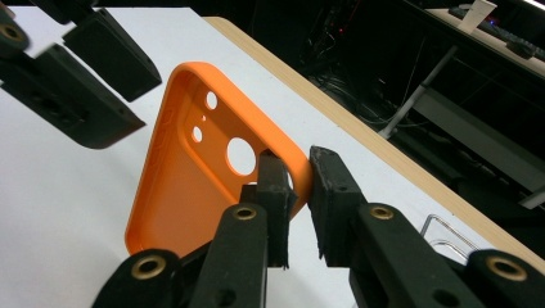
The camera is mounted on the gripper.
By my estimate, the surface at [519, 289] is 0.049 m from the camera.
From where the picture was taken, the surface at [130, 23] is about 0.453 m away.
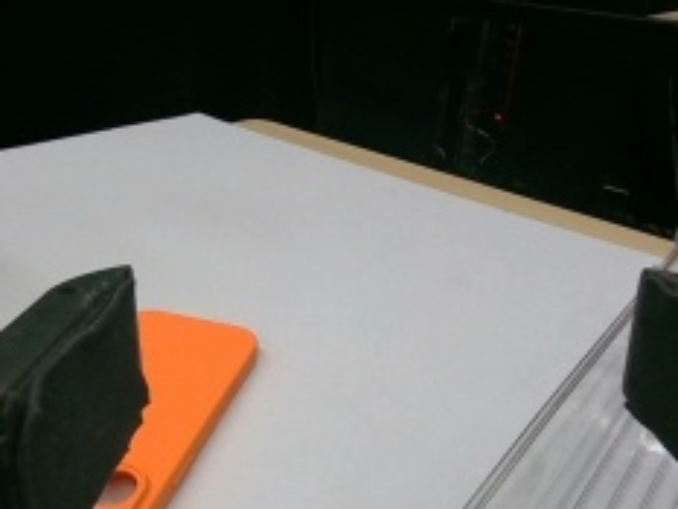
By my estimate, the surface at [272, 405] is 0.291 m from the camera.
From where the picture was taken, the surface at [260, 42] is about 1.518 m away.
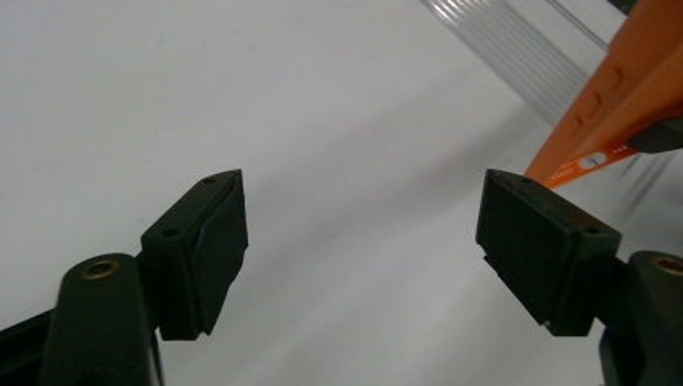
By my estimate, the surface at [516, 44] is 0.345 m from the camera.
From where the picture was taken, the surface at [73, 135] is about 0.211 m away.
